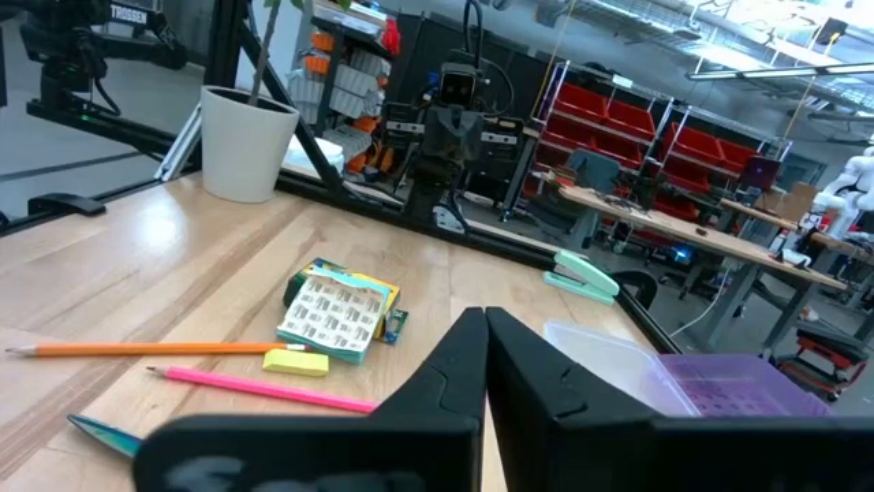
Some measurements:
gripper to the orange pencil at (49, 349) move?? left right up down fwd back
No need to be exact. 265 mm left / 106 mm down / 149 mm forward
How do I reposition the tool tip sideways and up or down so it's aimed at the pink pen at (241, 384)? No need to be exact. 150 mm left / 143 mm down
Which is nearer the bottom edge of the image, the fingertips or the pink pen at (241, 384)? the pink pen at (241, 384)
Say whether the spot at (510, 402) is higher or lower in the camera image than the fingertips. lower
